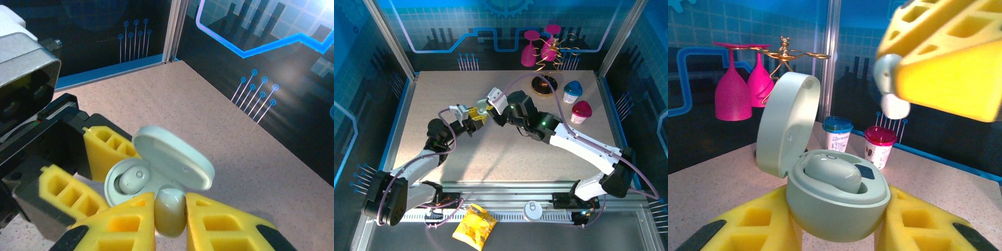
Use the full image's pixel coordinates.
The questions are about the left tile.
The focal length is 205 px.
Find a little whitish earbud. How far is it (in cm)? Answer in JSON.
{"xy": [170, 214], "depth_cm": 8.2}
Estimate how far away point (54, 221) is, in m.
0.112
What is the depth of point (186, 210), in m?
0.079
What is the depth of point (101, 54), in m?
0.655
